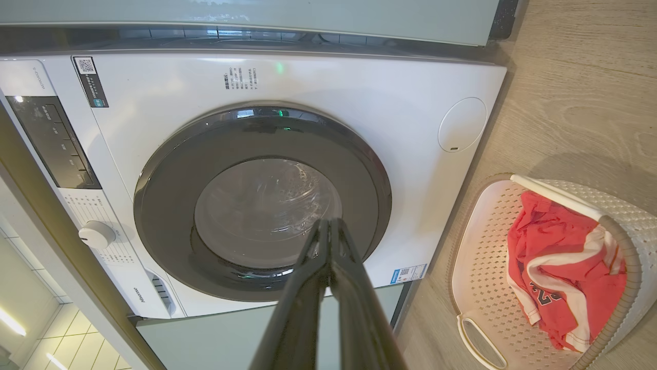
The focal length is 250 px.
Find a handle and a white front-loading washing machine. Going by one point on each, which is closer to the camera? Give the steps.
Handle: pixel (553, 193), depth ≈ 30.0 cm
White front-loading washing machine: pixel (206, 147), depth ≈ 39.4 cm
Compare the depths: 30.0 < 39.4
Closer to the camera: handle
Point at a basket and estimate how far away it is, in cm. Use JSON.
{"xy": [484, 302], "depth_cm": 46.7}
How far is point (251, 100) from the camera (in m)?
0.405
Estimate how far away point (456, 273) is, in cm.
48.1
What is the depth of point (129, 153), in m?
0.413
